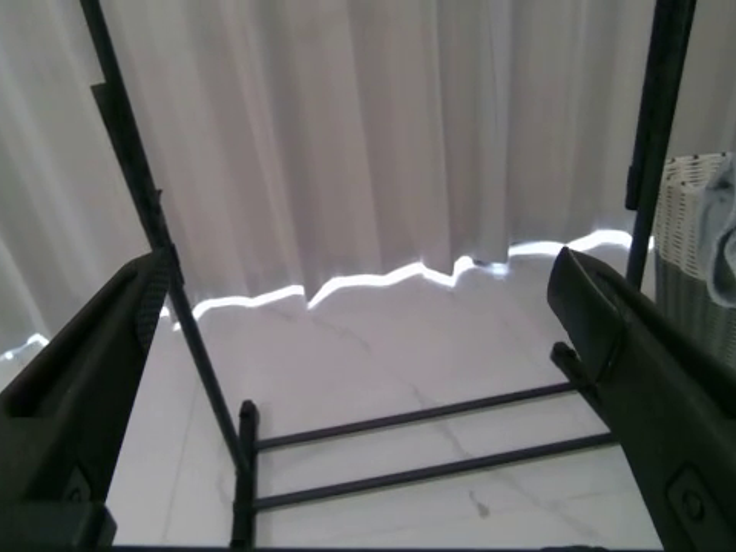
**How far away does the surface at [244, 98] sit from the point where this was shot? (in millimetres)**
1256

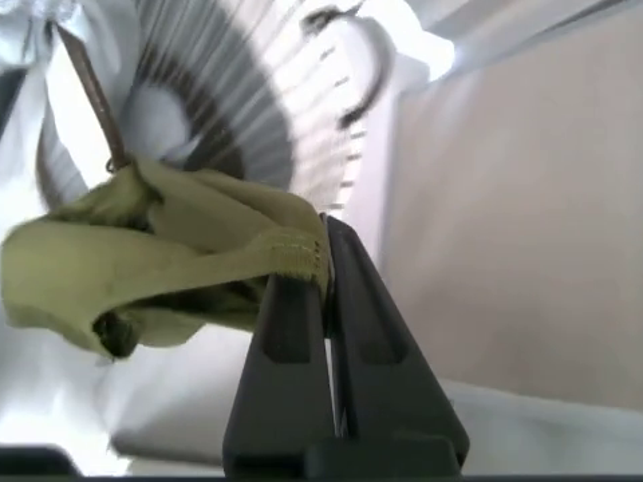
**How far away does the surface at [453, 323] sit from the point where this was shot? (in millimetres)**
966

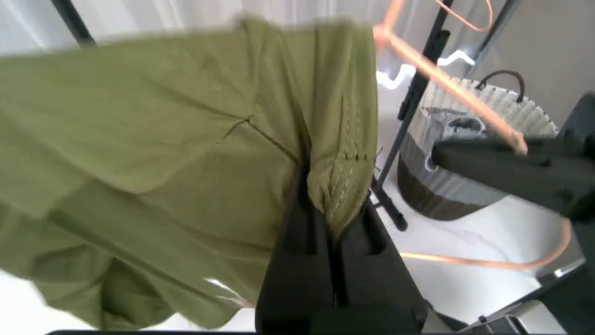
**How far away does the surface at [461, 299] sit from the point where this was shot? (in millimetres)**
1089

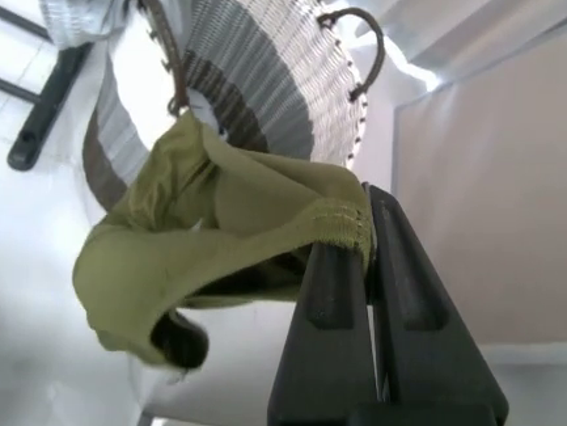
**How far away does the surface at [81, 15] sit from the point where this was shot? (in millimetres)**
496

